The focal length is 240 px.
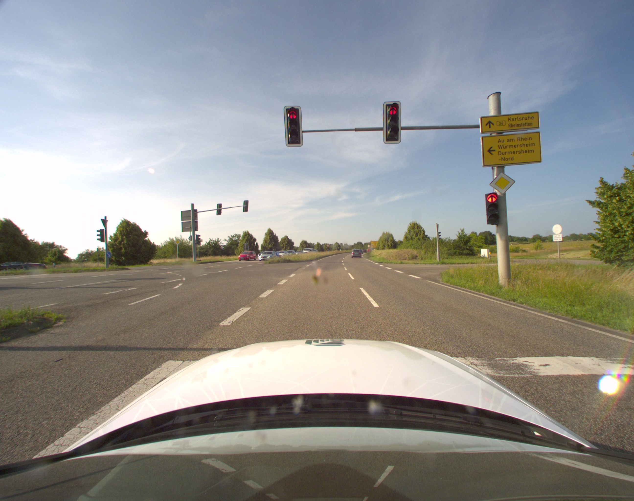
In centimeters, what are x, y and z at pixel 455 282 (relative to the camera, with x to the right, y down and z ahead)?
(578, 141, 1021)

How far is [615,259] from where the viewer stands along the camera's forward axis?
11847 mm

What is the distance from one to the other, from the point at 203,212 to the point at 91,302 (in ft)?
77.8

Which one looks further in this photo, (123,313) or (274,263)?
(274,263)

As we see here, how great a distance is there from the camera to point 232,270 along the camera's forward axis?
18.8 m

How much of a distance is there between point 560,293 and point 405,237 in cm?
4015

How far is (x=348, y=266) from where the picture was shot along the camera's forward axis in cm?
2202

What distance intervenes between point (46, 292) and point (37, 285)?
11.8 ft

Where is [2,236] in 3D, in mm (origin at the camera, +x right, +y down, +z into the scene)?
(-44754, -1761, 33260)

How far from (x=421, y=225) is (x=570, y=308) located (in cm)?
4114

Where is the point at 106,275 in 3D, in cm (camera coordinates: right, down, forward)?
(-1471, 180, 1624)

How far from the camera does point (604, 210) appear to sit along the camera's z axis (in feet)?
37.7

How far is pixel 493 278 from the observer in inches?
360

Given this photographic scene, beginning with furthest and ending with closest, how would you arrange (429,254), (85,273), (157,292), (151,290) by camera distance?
(429,254), (85,273), (151,290), (157,292)

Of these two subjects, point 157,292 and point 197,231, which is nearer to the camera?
point 157,292

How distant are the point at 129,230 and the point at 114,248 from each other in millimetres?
3373

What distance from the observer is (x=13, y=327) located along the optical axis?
447 cm

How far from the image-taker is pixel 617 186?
1158cm

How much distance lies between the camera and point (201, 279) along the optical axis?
1308 cm

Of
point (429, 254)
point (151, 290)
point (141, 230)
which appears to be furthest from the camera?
point (141, 230)

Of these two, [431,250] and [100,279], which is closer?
[100,279]

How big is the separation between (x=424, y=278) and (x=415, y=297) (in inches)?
219

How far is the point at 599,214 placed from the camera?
12315 millimetres
